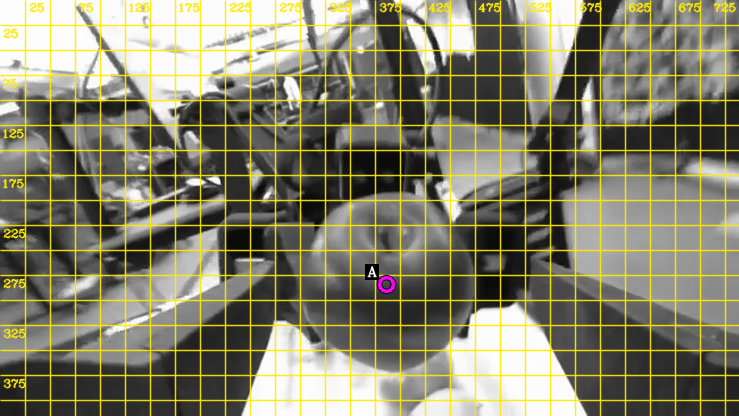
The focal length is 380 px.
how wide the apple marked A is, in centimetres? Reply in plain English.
6.5 centimetres

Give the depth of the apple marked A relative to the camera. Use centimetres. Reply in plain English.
Somewhere near 12.7 centimetres.

